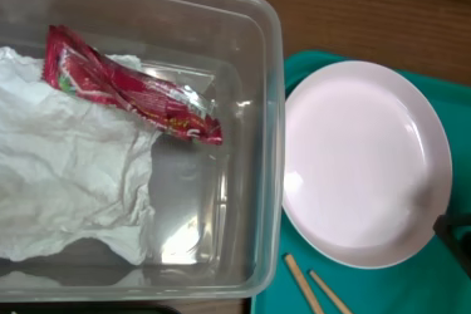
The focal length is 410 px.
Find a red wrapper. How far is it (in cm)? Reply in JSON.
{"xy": [81, 72], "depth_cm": 28.2}
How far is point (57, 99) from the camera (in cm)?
28.4
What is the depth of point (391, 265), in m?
0.37
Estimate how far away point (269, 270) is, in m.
0.24
